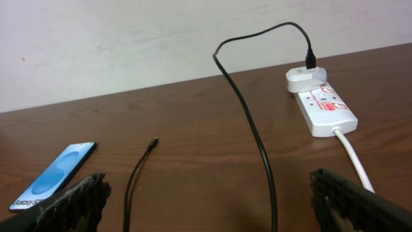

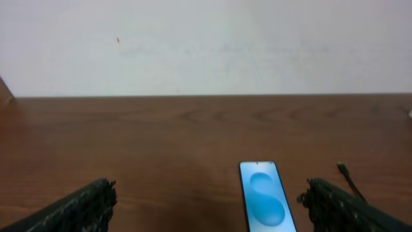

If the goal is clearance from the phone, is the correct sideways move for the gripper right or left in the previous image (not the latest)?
right
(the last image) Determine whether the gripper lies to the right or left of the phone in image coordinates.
left
